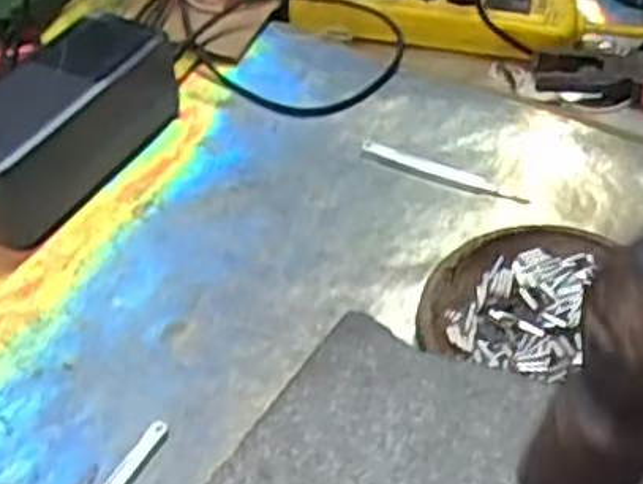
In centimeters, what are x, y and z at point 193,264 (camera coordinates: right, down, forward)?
(-5.9, 1.1, 44.7)

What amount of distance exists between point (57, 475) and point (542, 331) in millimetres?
206

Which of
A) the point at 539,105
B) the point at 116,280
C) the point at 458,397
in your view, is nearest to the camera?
the point at 458,397

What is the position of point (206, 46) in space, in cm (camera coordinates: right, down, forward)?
(-6.7, -11.3, 55.5)

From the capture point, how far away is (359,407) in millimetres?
326

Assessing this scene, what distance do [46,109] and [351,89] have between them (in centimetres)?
16.4

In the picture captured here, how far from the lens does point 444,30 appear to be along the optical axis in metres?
0.575

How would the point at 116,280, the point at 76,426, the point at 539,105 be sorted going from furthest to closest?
the point at 539,105
the point at 116,280
the point at 76,426

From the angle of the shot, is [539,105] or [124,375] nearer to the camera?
[124,375]

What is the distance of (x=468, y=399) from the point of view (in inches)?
12.84

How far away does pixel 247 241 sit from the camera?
1.507 feet

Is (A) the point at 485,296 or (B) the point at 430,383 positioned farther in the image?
(A) the point at 485,296

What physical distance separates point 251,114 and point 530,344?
0.205 meters

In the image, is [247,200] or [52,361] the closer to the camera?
[52,361]

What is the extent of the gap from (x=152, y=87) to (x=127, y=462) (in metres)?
0.209

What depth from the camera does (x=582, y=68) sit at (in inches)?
21.38

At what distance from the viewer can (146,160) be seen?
19.83 inches

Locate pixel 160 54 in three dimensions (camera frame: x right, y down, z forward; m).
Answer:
(-0.085, -0.099, 0.508)

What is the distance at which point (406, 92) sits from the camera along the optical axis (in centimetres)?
53.2

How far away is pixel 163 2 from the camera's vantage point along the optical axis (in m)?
0.569

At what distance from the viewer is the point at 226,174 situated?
48.9 cm

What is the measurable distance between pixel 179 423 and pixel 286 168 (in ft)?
0.510
